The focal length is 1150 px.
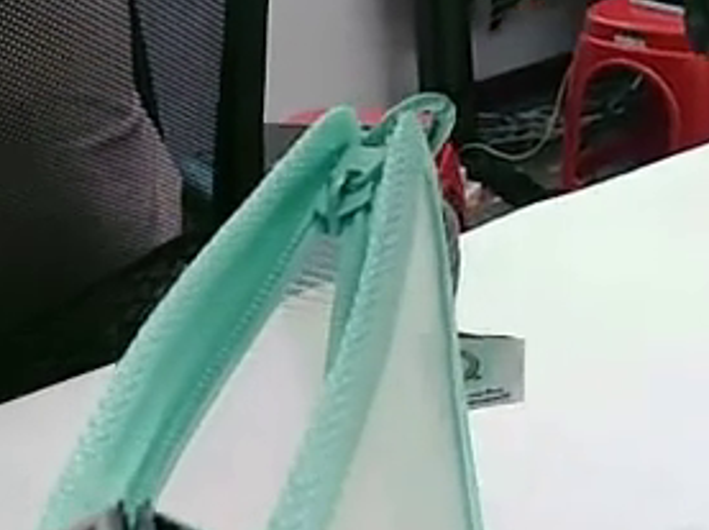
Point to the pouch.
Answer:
[405,462]

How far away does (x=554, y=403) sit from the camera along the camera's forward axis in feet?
1.262

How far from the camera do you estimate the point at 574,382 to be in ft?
1.284

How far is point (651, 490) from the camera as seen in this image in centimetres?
35.4

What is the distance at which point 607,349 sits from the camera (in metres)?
0.403

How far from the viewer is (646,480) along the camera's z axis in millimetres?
358
